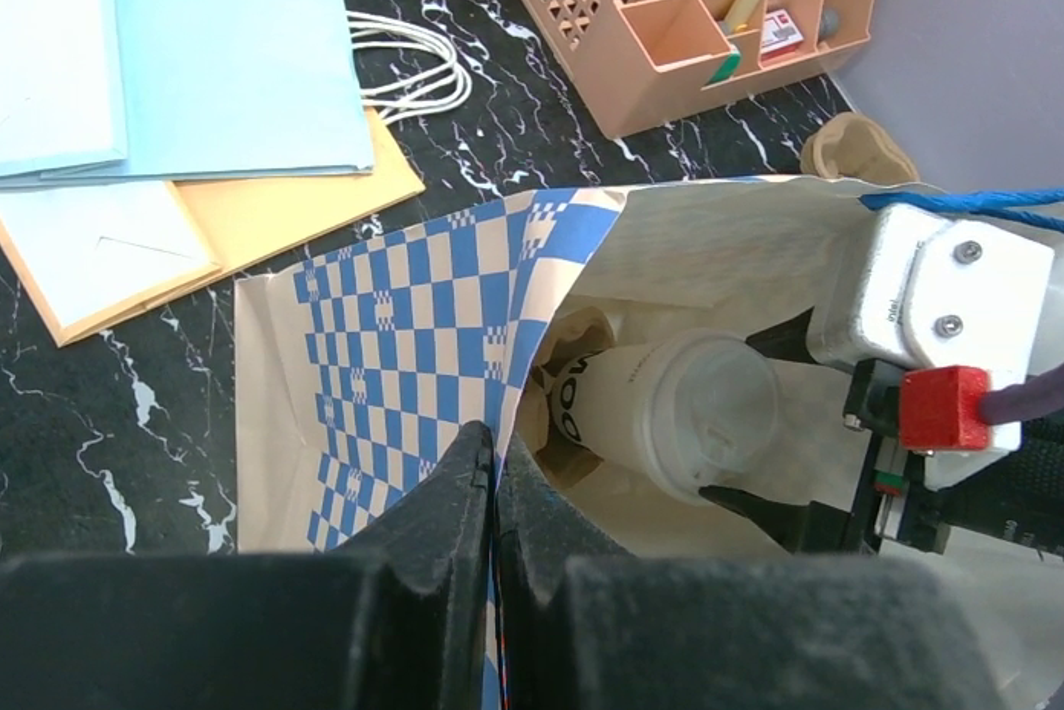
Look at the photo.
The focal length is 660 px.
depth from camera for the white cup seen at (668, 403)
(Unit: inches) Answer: 12.3 inches
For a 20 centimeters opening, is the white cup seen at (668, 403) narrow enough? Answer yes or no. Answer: yes
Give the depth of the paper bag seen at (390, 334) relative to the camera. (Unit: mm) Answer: 190 millimeters
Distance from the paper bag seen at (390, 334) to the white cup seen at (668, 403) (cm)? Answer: 16.7 centimeters
